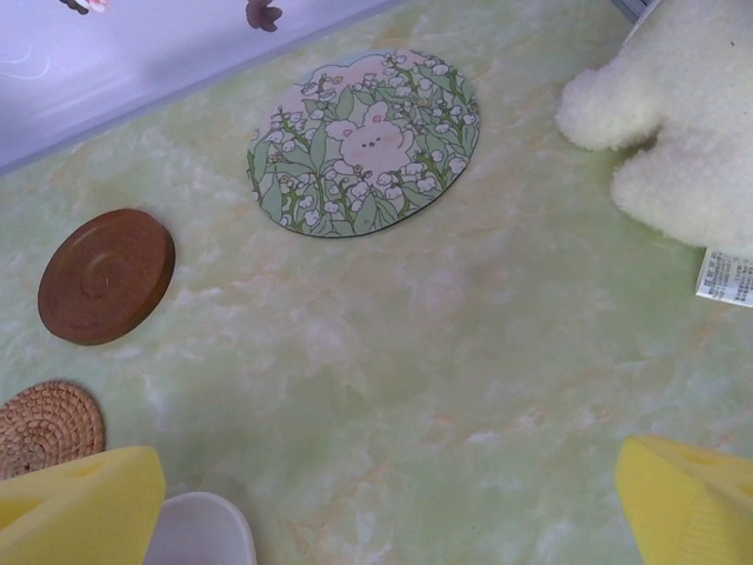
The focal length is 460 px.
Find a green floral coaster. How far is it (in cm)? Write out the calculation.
Pixel: (367, 140)
Edge pixels: (250, 180), (477, 108)
Size in the image = sqrt((477 - 250)^2 + (180 - 108)^2) = 238 px
Physical size: about 17.8 cm
Distance from the camera = focal length * physical size / size in the image = 460 * 17.8 / 238 = 34.4 cm
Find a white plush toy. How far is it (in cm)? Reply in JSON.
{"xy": [678, 82], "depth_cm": 21.0}
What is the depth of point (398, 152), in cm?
33.1
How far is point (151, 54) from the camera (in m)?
0.421
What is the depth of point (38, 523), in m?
0.063
